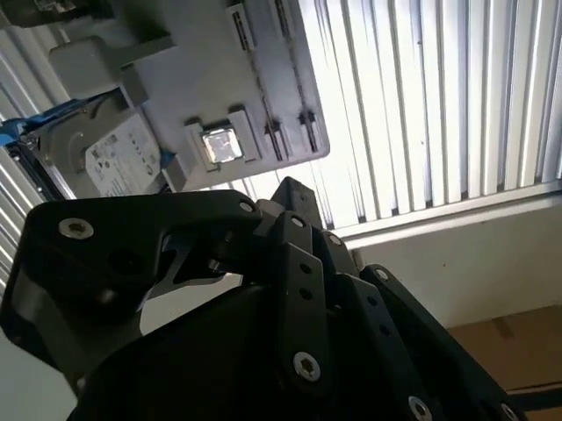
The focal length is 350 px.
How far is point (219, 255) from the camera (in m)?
0.107
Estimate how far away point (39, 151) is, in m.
0.213
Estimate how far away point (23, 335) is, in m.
0.074
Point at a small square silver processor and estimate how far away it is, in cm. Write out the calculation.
Position in the image: (221, 142)
Opposite edges: (217, 130), (227, 161)
Size in pixels = sqrt((227 - 217)^2 + (161 - 130)^2) = 33 px
Real size: about 3.4 cm
Depth = focal length * real size / size in pixels = 350 * 3.4 / 33 = 36.1 cm
